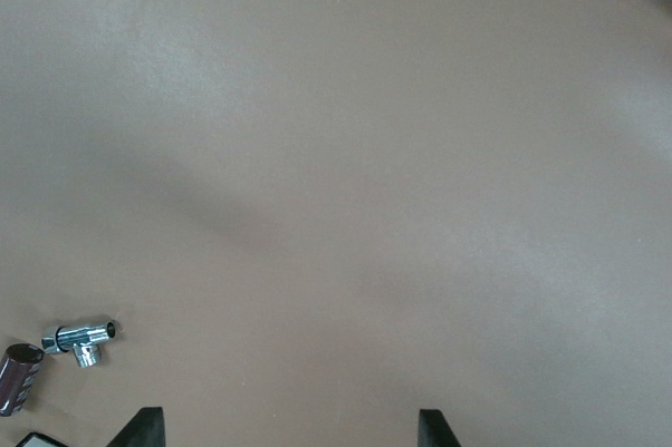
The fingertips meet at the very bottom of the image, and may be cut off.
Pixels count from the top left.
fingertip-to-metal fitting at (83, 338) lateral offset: Left: 19.5 cm.
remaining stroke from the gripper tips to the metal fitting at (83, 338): 20.9 cm.
